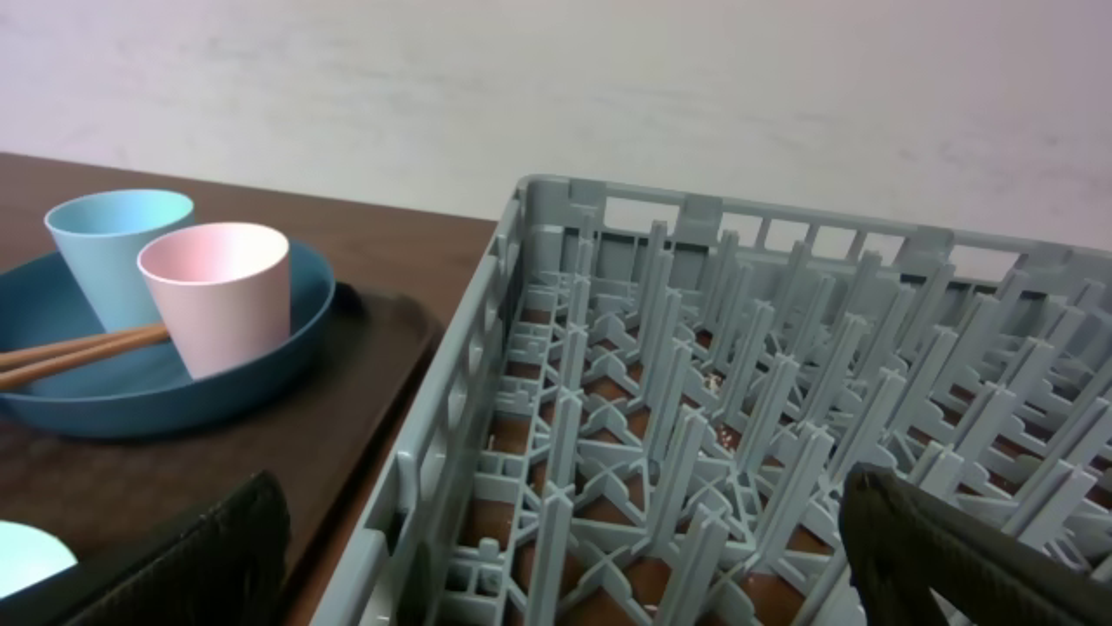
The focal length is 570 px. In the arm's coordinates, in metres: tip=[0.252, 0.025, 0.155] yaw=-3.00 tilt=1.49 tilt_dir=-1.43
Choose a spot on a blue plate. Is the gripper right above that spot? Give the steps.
Blue plate: at (129, 397)
Spot straight below the gripper: below the picture
Offset right in the picture ~ -0.195 m
Offset up in the picture ~ 0.145 m
Picture right, in the arm's axes = (cos(yaw), sin(yaw)) = (cos(-3.00), sin(-3.00)) = (-0.990, -0.141)
Picture up, in the arm's axes = (-sin(yaw), cos(yaw)) = (0.141, -0.990)
Move = offset right * picture right + offset up * picture up = -0.195 * (-0.990, -0.141) + 0.145 * (0.141, -0.990) = (0.213, -0.116) m
Target = tip + move = (0.252, 0.025) + (0.213, -0.116) = (0.465, -0.091) m
Length of the move = sqrt(0.213**2 + (-0.116)**2) = 0.243 m
Lined up (within 0.02 m)? 0.243 >= 0.02, so no
